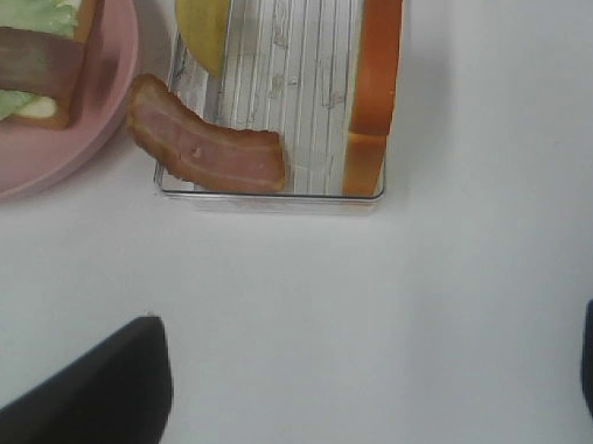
<question>For alignment with the gripper, which side of the frame should the plate at x=34, y=159 be shifted toward? Format: JSON</question>
<answer>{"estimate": "right"}</answer>
<question>Tell me: which way should the gripper move sideways to line up with the slice at x=221, y=159, left or right? Format: JSON</question>
<answer>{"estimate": "left"}</answer>
